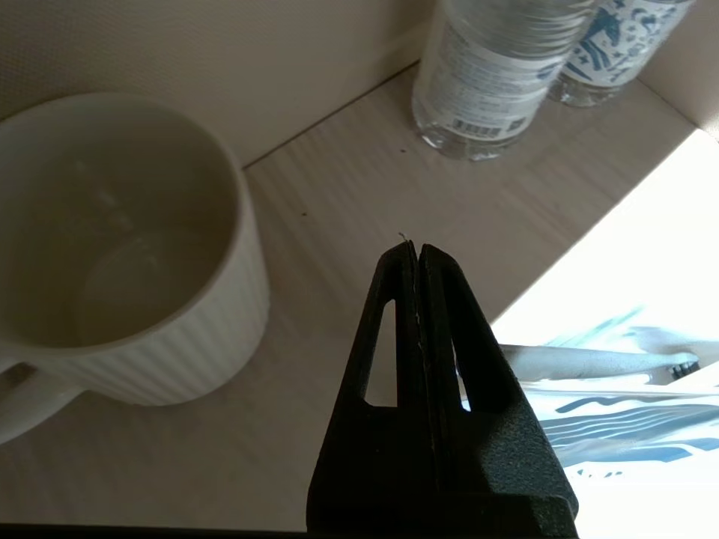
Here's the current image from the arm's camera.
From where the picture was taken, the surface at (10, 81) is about 15.1cm away.
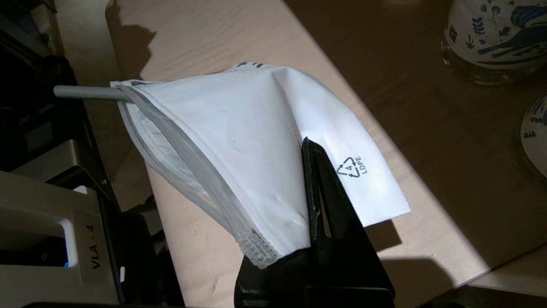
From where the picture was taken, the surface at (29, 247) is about 39.8cm away.
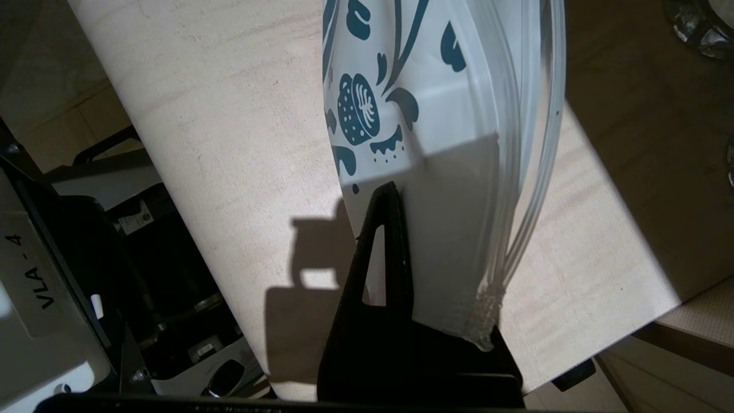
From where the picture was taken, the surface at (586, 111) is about 19.2cm away.
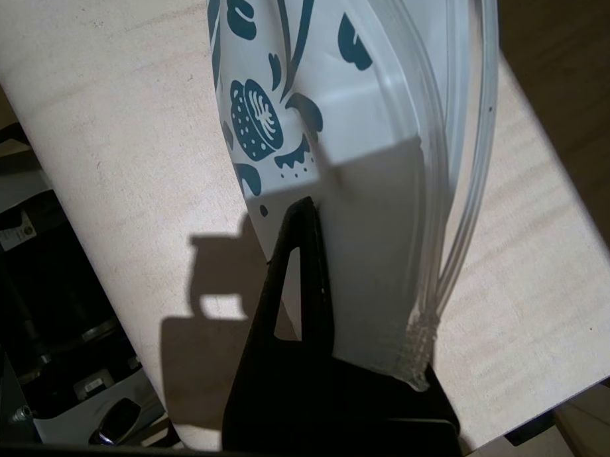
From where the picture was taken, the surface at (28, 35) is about 18.1cm away.
